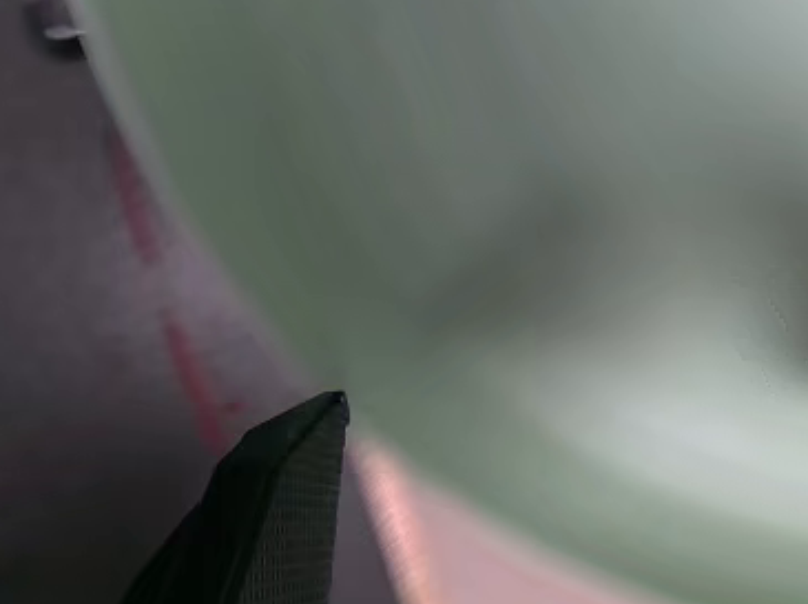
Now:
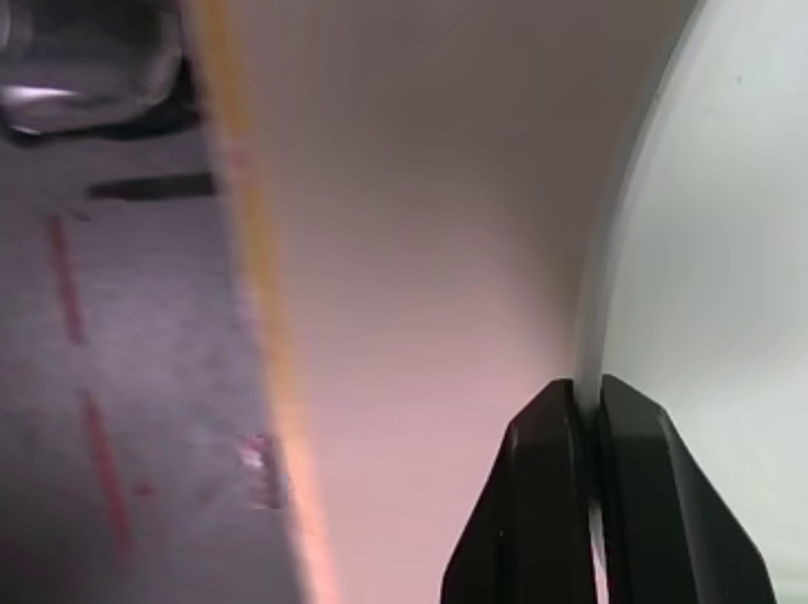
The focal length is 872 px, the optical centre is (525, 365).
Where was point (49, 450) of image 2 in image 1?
[136, 373]
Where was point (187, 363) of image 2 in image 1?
hidden
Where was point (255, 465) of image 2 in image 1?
hidden
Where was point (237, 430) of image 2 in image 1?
hidden
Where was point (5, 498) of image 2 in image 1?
[100, 424]
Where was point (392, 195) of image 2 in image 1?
out of view
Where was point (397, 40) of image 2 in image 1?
out of view
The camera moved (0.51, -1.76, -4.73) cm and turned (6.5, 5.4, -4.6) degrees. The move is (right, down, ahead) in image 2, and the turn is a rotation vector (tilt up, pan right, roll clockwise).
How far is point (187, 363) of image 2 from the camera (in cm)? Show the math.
In image 1: hidden, so can't triangulate
Estimated depth ≈ 99.6 cm
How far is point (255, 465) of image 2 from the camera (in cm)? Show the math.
In image 1: hidden, so can't triangulate
Estimated depth ≈ 105.2 cm
